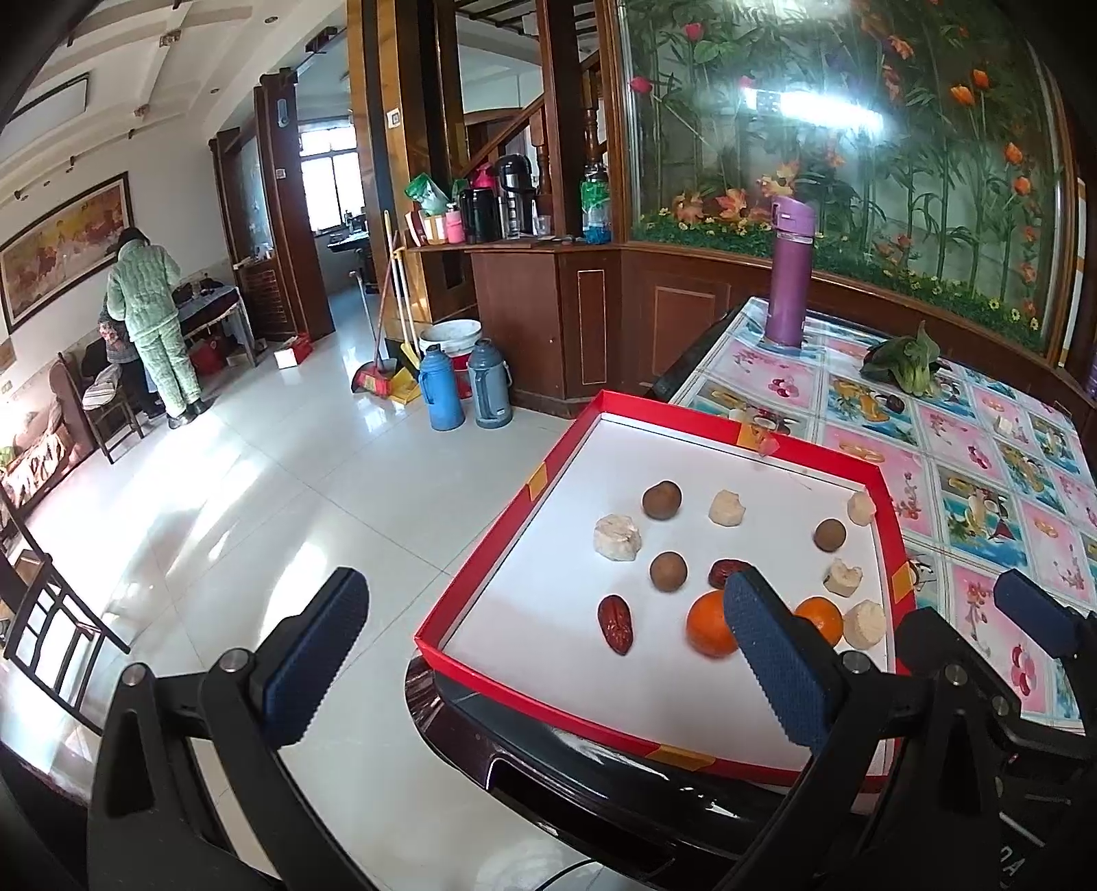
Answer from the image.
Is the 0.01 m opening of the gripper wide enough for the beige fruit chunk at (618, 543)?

nope

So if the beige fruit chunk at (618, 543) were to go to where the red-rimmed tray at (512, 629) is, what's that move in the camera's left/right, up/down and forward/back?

left: 0.06 m, down: 0.04 m and back: 0.03 m

